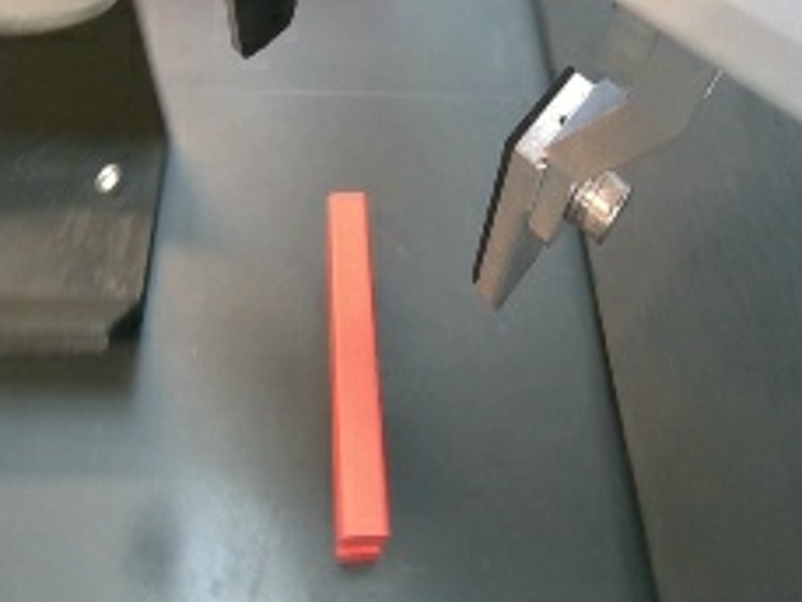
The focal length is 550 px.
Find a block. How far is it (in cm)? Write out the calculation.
Position in the image: (358, 446)
Edges: (334, 378), (376, 377)
Apparent size = √((376 − 334)² + (378 − 377)²) = 42 px
Physical size ≈ 1.5 cm
Distance = focal length × physical size ÷ apparent size = 550 × 1.5 ÷ 42 = 19.6 cm
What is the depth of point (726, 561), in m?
0.185
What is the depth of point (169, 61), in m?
0.306
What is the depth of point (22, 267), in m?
0.242
